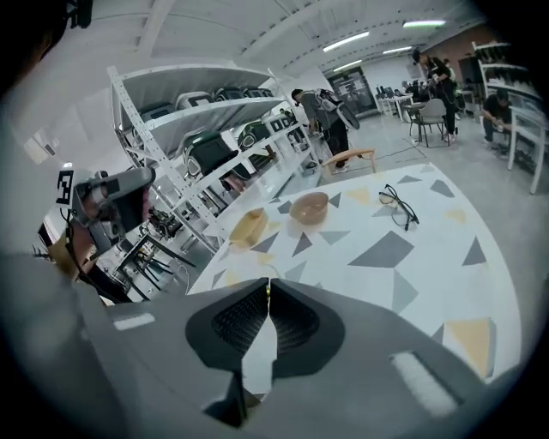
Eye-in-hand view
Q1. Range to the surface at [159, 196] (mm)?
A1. 849 millimeters

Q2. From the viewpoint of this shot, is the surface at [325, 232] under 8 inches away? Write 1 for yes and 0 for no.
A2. 0

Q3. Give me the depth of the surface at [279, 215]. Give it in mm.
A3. 470 millimeters

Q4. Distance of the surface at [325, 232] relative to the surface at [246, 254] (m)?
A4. 0.244 meters

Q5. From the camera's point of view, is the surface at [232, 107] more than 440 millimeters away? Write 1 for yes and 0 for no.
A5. 1

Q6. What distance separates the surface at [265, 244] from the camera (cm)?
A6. 38.3 centimeters

